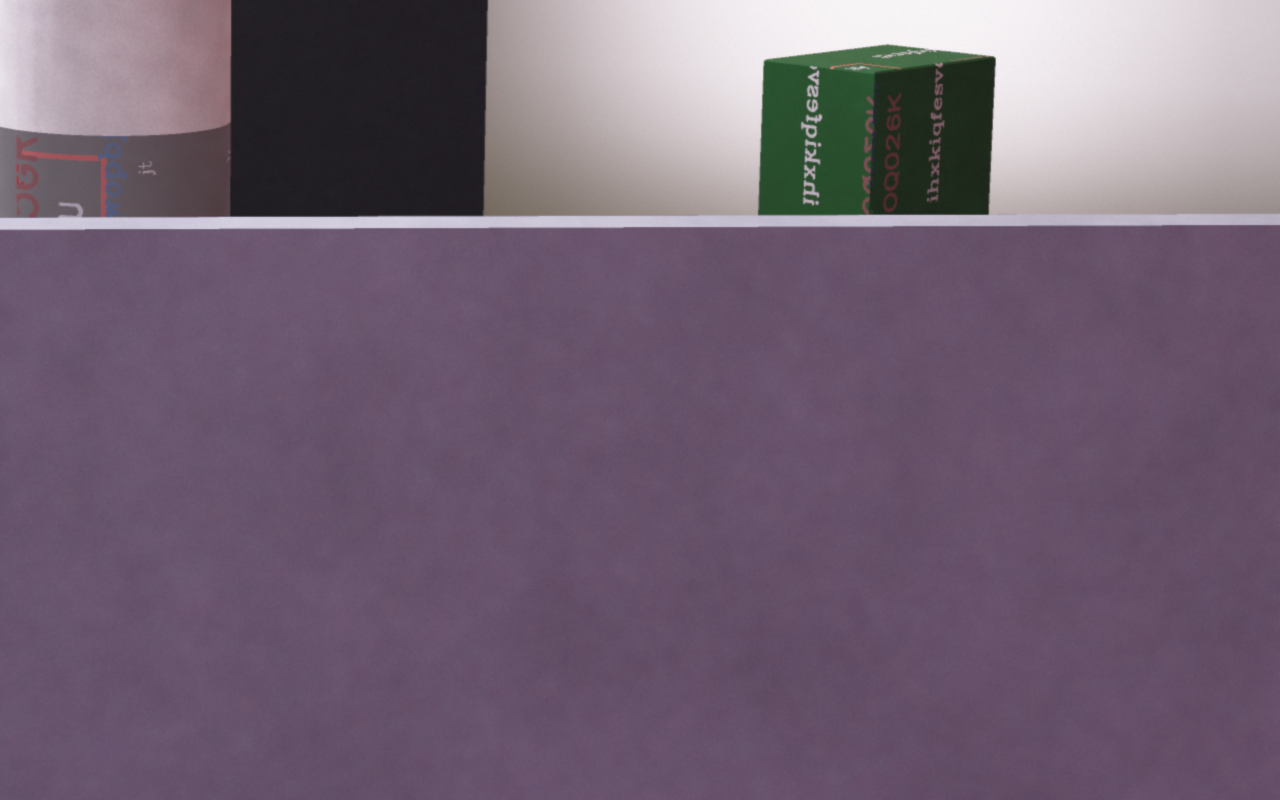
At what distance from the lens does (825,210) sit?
5.340ft

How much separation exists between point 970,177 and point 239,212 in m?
1.488

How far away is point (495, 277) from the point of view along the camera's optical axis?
3.536ft

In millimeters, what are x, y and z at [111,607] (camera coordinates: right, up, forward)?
(-148, -58, 1076)

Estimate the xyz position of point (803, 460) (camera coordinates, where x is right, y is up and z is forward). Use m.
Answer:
(0.047, -0.017, 1.107)

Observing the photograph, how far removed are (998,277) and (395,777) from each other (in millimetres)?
226

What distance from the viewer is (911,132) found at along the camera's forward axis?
163.0 cm

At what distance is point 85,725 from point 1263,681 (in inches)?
13.79

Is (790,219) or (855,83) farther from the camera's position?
(855,83)

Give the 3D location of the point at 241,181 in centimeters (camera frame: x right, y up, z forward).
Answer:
(-32.0, 17.5, 307.7)

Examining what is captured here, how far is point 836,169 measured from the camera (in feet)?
5.318

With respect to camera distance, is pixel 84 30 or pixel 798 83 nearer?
pixel 84 30

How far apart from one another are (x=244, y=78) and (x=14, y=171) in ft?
5.657

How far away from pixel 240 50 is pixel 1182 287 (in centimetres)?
201.0

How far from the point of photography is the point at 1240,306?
3.684ft

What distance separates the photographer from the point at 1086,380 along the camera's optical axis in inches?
44.03

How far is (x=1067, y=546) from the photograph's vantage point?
112.8cm

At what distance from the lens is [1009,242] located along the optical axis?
3.626ft

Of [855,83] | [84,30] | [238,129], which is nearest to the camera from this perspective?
[84,30]

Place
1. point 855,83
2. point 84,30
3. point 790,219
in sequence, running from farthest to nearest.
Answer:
point 855,83 > point 84,30 > point 790,219

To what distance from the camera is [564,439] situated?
1091 mm

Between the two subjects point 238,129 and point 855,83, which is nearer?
point 855,83

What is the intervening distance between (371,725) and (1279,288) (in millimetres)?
294
